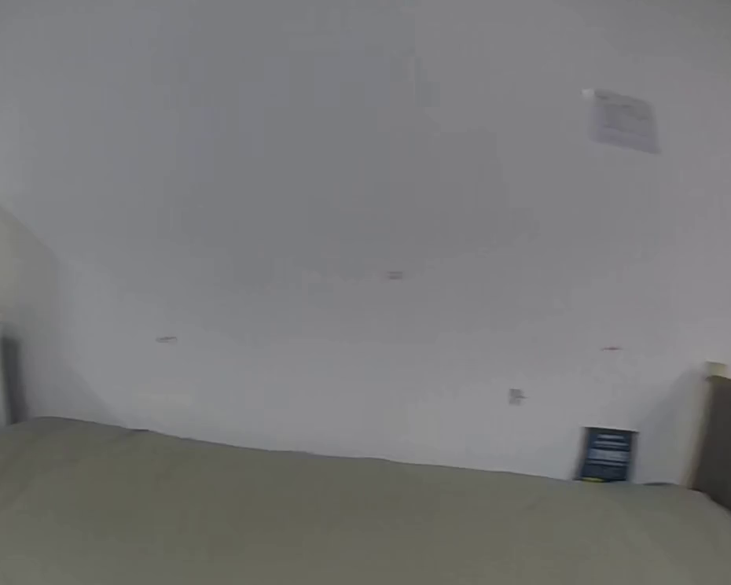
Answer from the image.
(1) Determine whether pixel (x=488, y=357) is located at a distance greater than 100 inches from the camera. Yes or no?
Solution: No.
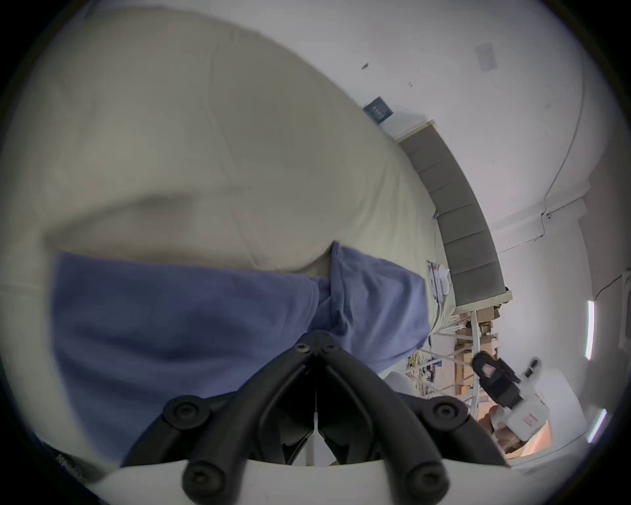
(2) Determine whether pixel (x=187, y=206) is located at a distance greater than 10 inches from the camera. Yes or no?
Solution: No.
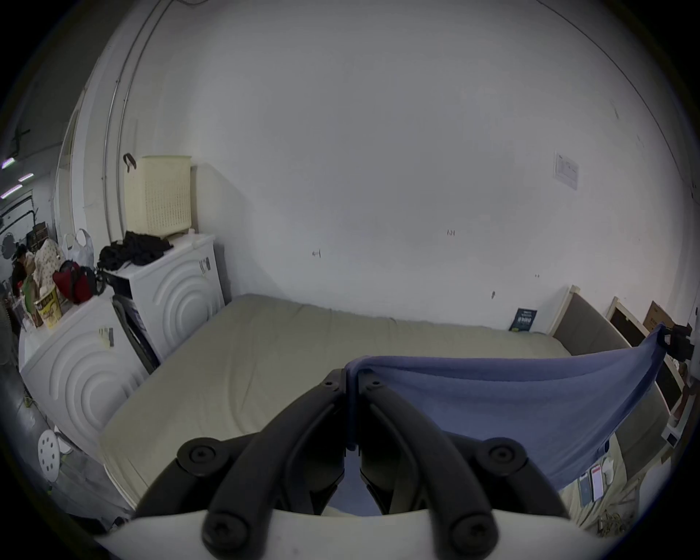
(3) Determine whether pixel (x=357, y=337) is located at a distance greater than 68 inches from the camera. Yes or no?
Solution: No.
